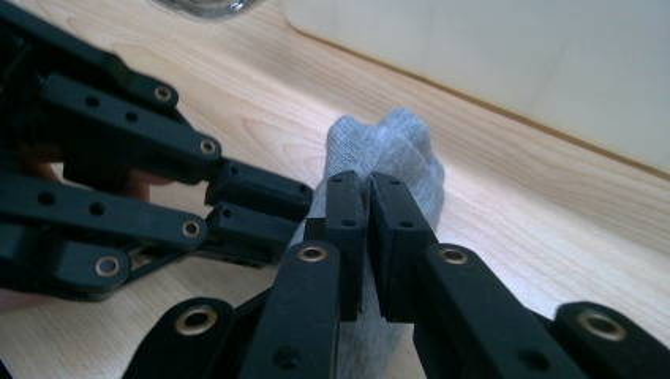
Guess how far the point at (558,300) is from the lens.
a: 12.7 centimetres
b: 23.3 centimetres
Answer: a
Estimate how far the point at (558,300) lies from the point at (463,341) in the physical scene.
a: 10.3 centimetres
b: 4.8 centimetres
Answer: a
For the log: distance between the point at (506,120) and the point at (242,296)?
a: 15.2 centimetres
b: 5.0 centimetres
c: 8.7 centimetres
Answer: a
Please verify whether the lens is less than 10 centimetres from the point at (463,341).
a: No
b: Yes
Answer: b
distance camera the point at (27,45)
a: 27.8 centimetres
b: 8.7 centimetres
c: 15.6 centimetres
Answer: b
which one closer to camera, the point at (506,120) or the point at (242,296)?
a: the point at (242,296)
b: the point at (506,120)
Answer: a
